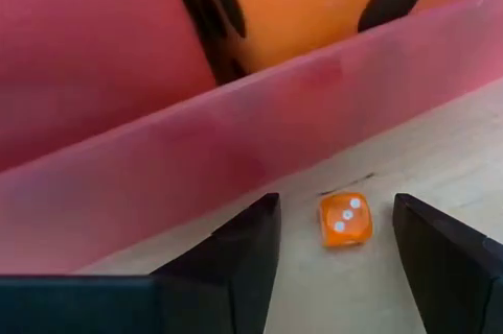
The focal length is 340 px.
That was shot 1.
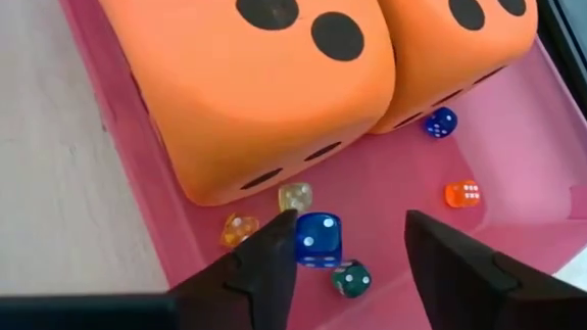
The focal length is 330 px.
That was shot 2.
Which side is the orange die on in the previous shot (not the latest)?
right

